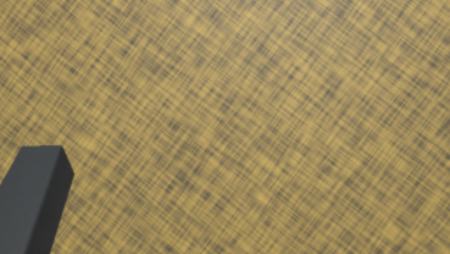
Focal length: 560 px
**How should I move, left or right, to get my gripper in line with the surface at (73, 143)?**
To center on the surface at (73, 143), the arm must translate left.

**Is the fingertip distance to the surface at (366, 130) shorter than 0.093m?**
no

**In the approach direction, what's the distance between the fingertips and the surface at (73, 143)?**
Projected onto the approach axis, the distance from the fingertips to the surface at (73, 143) comes to 0.15m.

